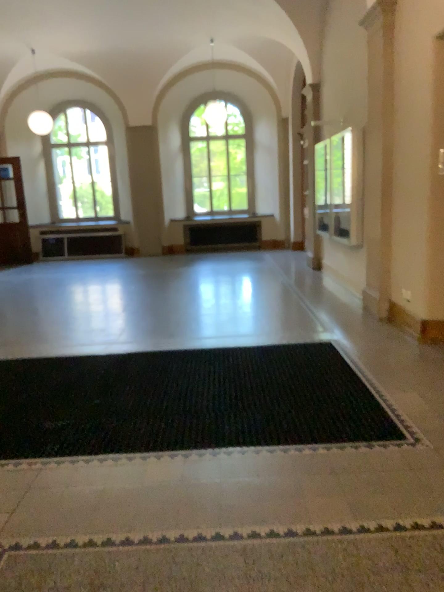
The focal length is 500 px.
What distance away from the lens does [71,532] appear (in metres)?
2.21

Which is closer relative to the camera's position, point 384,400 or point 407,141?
point 384,400

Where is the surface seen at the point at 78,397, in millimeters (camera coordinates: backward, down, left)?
(-3783, 821, 1080)

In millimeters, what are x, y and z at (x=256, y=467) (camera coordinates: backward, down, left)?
(-2686, 956, -192)

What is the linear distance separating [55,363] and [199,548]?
292cm

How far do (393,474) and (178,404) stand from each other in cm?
156

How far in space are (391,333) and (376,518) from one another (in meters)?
2.98

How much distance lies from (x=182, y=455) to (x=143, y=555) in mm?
813

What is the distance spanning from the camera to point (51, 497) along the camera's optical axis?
2.49 m

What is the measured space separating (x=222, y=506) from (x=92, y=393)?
6.00 feet

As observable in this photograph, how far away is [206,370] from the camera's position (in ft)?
14.1

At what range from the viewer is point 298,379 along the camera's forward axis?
3.93 meters

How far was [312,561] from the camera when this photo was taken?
1982 millimetres

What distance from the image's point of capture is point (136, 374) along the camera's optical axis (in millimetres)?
4230

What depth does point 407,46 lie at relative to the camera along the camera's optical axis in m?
4.69

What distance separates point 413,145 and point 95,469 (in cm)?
384

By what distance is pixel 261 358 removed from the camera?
452 cm

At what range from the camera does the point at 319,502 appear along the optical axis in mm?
2350

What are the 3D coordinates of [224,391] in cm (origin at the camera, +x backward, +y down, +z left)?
(-379, 77, -3)
